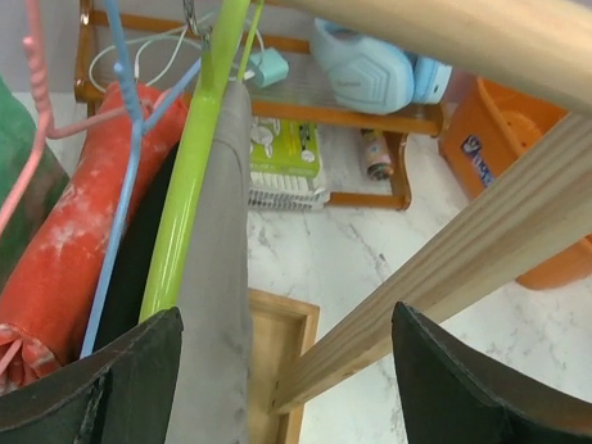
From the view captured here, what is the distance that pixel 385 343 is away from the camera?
1.075 feet

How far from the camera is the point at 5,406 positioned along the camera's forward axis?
3.01 inches

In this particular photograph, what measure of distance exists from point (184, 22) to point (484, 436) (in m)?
0.709

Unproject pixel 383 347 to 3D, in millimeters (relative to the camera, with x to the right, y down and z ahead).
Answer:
(59, 85, 336)

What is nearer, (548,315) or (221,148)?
(221,148)

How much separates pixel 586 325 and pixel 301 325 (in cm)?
50.7

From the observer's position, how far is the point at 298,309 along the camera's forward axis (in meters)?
0.646

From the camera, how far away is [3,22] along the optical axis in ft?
2.166

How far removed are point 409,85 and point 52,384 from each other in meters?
0.616

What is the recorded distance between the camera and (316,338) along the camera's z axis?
68.7 centimetres

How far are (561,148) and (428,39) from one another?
0.257ft

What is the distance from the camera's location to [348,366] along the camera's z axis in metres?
0.387

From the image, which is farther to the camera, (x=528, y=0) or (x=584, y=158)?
(x=584, y=158)

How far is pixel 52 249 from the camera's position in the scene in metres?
0.279

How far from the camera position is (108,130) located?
0.356m

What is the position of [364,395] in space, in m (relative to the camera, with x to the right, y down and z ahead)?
(0.092, 0.235, 0.666)

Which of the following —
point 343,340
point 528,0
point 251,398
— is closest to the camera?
point 528,0

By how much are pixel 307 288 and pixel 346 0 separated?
0.602 meters

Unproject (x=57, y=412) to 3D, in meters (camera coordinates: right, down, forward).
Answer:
(-0.036, 0.028, 0.072)

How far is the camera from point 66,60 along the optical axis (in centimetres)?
73.7

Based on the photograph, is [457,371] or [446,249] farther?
[446,249]

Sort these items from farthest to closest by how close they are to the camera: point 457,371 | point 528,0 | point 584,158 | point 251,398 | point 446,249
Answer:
point 251,398 > point 446,249 > point 584,158 > point 528,0 > point 457,371

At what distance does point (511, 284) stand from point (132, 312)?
2.316ft
